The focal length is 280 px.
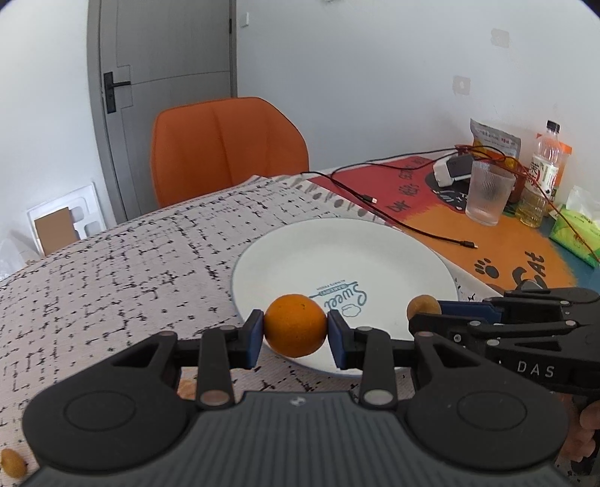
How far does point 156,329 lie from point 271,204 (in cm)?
26.5

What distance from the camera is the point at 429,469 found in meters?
0.04

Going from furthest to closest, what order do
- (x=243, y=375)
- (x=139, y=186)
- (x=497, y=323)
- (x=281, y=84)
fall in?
(x=139, y=186) > (x=281, y=84) > (x=243, y=375) > (x=497, y=323)

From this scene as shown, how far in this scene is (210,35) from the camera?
1222 mm

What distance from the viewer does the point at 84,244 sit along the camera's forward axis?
0.35 m

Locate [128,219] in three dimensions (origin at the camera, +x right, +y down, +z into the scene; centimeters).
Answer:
(-101.0, -18.2, 144.7)

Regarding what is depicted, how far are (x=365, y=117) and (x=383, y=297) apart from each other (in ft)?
2.79

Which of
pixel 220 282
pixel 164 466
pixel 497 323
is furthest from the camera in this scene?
pixel 220 282

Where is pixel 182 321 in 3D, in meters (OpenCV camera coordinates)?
(-0.108, 0.067, 0.240)

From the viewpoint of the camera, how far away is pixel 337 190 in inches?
19.78

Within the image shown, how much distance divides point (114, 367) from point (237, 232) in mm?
312

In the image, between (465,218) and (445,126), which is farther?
(445,126)

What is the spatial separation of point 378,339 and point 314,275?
193 millimetres

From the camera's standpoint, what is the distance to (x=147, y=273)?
0.967 ft

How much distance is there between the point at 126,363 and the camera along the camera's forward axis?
7.1 cm

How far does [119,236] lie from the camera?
361 millimetres

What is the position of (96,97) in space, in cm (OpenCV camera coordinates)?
(-105.2, -79.7, 100.7)

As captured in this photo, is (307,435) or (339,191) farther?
(339,191)

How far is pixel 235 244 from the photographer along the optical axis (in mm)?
344

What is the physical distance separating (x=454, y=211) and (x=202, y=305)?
1.491 feet

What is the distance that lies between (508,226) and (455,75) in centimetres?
48.5

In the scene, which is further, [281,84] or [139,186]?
[139,186]

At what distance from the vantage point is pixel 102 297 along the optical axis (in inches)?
10.04
